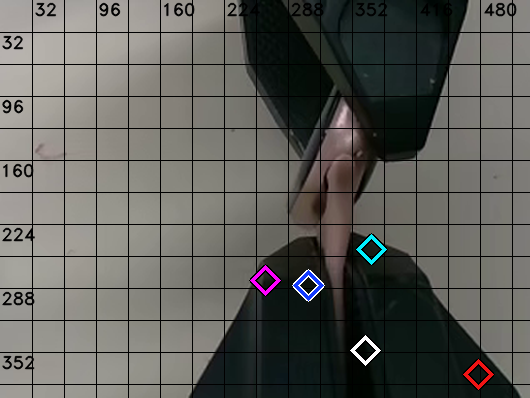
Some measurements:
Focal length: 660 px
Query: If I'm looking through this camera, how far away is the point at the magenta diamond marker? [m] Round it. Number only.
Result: 0.08
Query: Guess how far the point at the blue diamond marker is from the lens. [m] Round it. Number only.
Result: 0.07
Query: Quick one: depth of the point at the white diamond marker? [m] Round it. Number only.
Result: 0.07
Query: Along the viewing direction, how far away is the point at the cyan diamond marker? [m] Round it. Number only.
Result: 0.08
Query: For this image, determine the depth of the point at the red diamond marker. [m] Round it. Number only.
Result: 0.07
